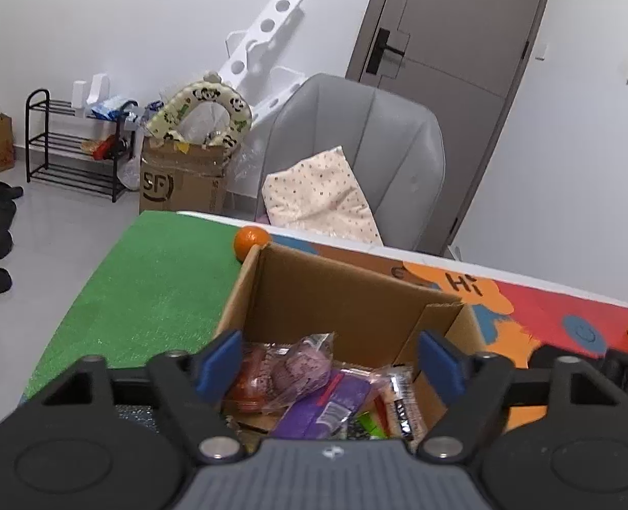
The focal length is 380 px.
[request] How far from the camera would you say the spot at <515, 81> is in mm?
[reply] Roughly 1640 mm.
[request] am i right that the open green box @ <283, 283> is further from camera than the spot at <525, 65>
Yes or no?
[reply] I'd need a view that shows the open green box, and this one doesn't.
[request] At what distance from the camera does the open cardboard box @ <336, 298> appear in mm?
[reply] Roughly 263 mm.
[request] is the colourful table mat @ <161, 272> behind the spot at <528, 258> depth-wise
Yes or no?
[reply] No.
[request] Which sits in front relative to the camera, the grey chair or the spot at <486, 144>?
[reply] The grey chair, I think.
